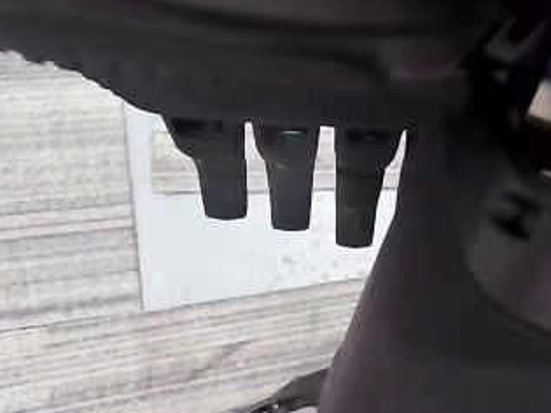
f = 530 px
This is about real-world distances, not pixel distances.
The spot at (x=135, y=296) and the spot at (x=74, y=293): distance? In the real scene, the spot at (x=135, y=296) and the spot at (x=74, y=293) are separated by 6.2 centimetres, point to point.
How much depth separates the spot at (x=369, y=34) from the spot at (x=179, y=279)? In this image, the spot at (x=179, y=279) is behind the spot at (x=369, y=34) by roughly 56.3 centimetres.
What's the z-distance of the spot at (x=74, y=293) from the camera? The camera is separated from the spot at (x=74, y=293) by 60.8 centimetres.
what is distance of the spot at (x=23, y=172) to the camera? Seen from the camera, the spot at (x=23, y=172) lies at a depth of 65.0 centimetres.
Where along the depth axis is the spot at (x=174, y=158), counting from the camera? The distance from the camera to the spot at (x=174, y=158) is 66.5 centimetres.
